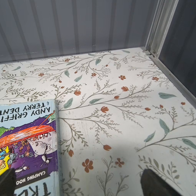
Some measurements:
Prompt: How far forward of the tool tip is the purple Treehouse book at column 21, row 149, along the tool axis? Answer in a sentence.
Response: The approach-axis offset between the TCP and the purple Treehouse book at column 21, row 149 is 7.6 centimeters.

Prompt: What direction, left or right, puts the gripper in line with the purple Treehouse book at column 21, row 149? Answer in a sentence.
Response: For alignment with the purple Treehouse book at column 21, row 149, the direction of travel is left.

